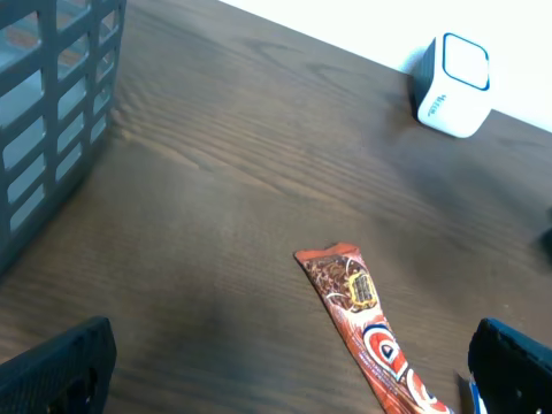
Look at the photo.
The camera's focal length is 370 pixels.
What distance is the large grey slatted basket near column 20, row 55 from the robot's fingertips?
Approx. 13.0 cm.

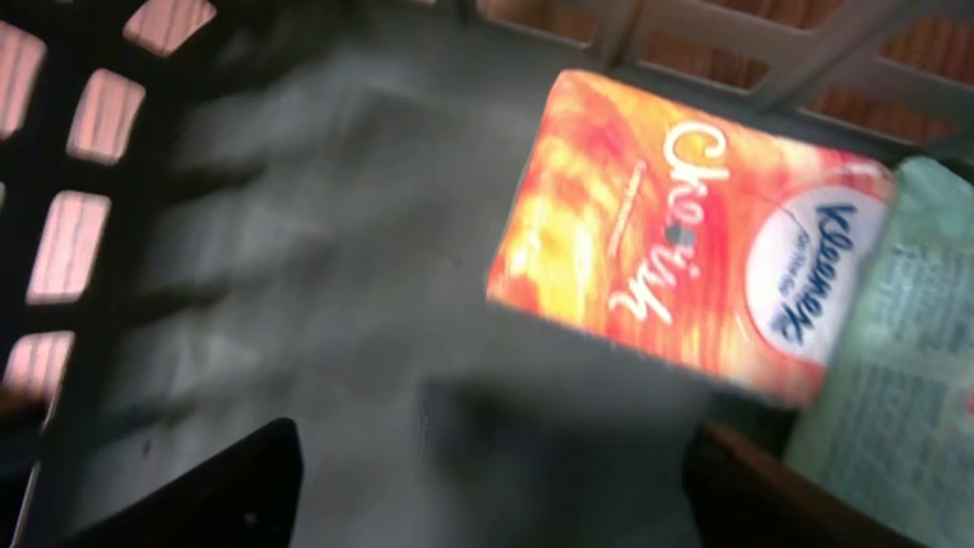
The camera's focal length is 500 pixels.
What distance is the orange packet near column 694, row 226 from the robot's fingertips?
Approx. 6.7 cm.

